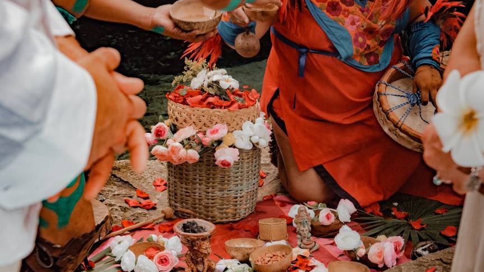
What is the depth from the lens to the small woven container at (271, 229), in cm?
284.2
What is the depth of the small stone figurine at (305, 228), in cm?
279.1
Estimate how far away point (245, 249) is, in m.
2.645
